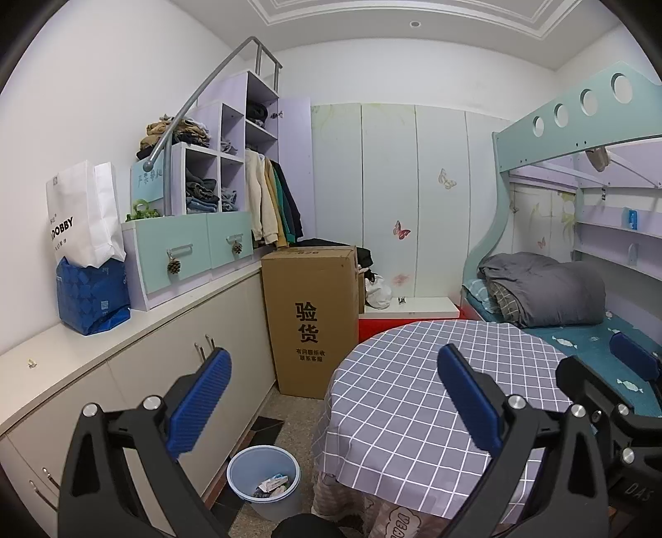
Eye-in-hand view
| lens-to-tall cardboard box near (315, 319) distance (meters) | 1.25 |
| lens-to-light blue trash bin near (265, 482) distance (meters) | 0.69 |
| lens-to-low white cabinet near (145, 352) distance (meters) | 0.54 |
| lens-to-spot at (277, 83) distance (meters) | 1.56 |
| lens-to-spot at (337, 250) distance (meters) | 1.29 |
| lens-to-spot at (460, 121) distance (meters) | 1.49 |
| which farther the spot at (487, 128) vs the spot at (199, 406) | spot at (487, 128) |
